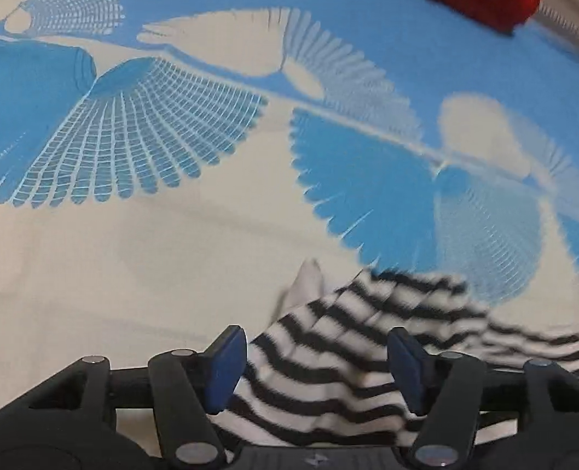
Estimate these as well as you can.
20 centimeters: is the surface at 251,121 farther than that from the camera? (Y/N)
Y

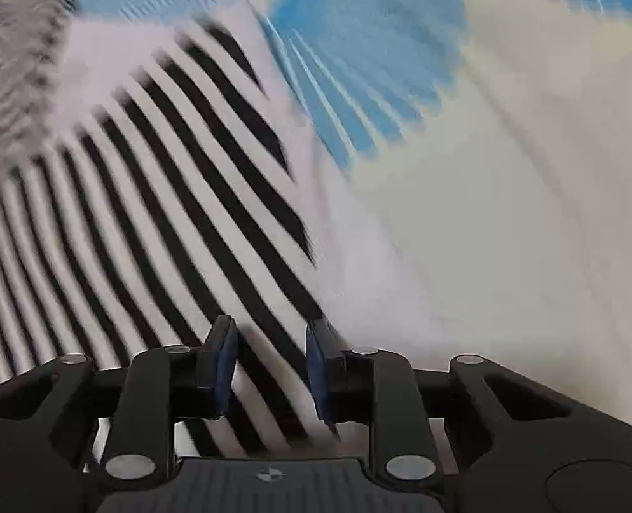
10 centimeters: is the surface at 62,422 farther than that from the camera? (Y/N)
N

